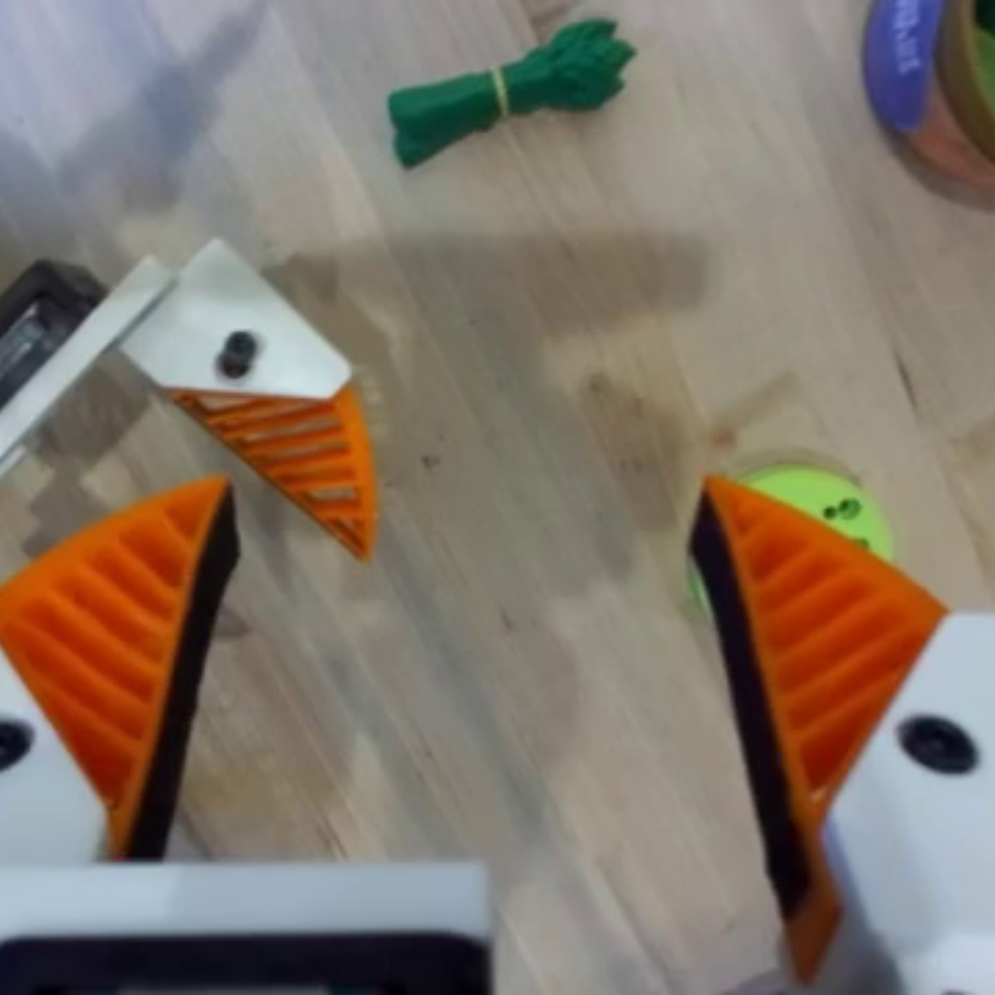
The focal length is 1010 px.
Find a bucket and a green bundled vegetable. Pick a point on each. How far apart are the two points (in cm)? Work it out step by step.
Bucket: pixel (982, 125), depth ≈ 36.1 cm
Green bundled vegetable: pixel (509, 81), depth ≈ 41.4 cm
Gap across the image ≈ 16.9 cm
Depth gap = 41.4 − 36.1 = 5.3 cm
Distance = √(gap across the image² + depth gap²) = √(16.9² + 5.3²) = 17.7 cm
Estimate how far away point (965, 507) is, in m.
0.486
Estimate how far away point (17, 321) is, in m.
0.259
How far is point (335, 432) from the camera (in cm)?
29.7
